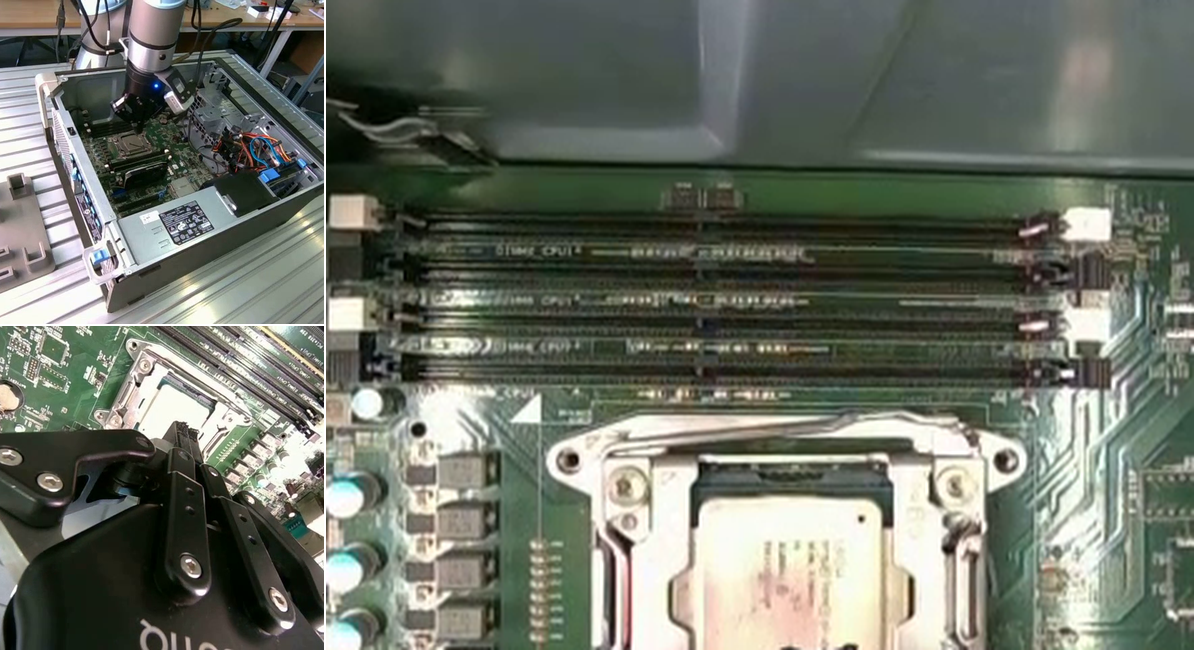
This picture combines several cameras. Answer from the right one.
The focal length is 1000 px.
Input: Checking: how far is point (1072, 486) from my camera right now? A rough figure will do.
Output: Somewhere near 22 centimeters.
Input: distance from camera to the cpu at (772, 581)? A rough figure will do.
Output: Roughly 21 centimeters from the viewpoint.
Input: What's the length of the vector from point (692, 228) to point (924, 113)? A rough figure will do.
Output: ~6 centimeters
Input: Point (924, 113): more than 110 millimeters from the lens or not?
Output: Yes.
